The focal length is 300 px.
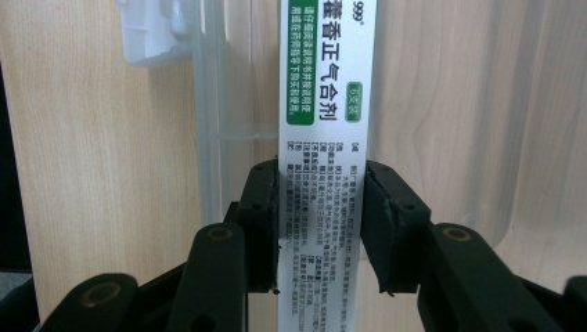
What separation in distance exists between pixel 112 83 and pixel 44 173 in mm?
71

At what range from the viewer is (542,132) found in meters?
0.193

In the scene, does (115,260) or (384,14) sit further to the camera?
(115,260)

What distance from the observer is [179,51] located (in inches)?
3.71

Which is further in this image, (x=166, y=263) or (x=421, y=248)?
(x=166, y=263)

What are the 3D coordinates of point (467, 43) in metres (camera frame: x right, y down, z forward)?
(0.105, -0.074, 0.181)

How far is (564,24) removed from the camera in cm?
18.1

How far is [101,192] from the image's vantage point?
187 millimetres

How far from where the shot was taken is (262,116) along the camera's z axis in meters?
0.183

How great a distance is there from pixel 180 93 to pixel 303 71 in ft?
0.380

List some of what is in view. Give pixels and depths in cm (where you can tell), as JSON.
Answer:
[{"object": "clear plastic bin", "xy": [215, 104]}, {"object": "flat white-and-green printed carton", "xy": [326, 139], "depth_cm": 9.1}]

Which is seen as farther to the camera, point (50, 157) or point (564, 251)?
point (564, 251)

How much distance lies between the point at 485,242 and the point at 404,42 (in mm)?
146

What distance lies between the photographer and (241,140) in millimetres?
185

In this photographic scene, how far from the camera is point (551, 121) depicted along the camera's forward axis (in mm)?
192

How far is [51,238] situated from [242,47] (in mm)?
171

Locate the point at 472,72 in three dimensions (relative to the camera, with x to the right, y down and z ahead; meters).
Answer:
(0.111, -0.057, 0.184)

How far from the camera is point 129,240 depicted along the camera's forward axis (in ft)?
0.636
